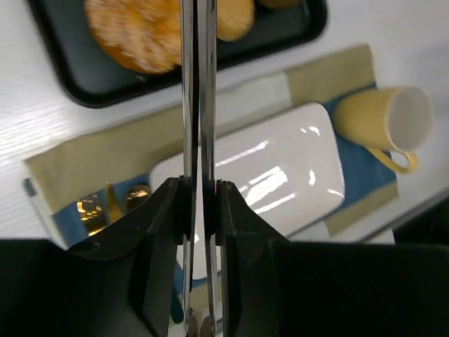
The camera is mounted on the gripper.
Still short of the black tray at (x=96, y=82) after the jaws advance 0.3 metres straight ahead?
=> Nope
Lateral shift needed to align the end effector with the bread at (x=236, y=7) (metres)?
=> Roughly 0.032 metres right for the bread at (x=236, y=7).
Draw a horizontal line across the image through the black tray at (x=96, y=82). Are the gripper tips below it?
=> Yep.
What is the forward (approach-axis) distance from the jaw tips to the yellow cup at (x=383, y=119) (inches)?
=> Estimated 7.3 inches.
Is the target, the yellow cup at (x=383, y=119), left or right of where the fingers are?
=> Right, judging by the image.
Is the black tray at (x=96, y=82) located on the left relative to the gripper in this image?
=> Yep
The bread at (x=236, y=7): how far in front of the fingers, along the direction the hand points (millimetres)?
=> It's 270 millimetres.
